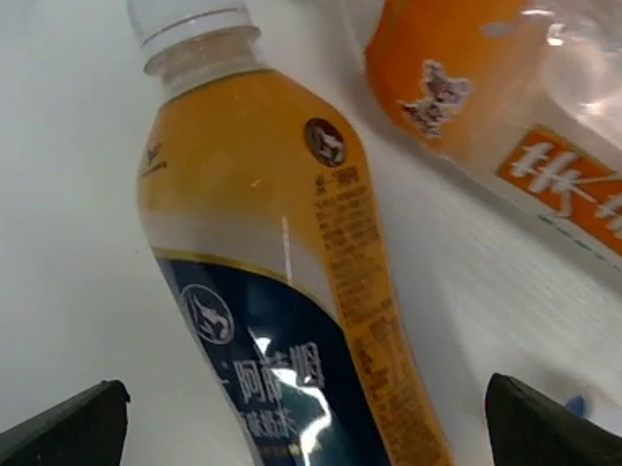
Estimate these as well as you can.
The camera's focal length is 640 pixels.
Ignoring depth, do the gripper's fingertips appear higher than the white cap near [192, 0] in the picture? No
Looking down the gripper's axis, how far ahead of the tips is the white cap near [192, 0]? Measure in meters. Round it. 0.08 m
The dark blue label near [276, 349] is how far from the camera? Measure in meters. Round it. 0.16 m
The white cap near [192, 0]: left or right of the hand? Left
